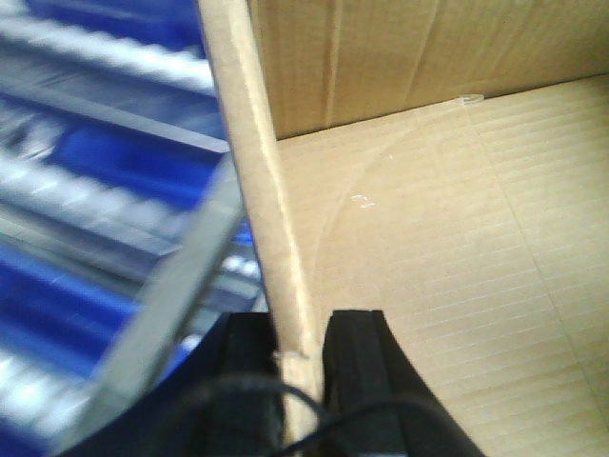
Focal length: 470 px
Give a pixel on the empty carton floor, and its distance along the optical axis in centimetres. [447, 268], 28.6 cm
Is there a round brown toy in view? No.
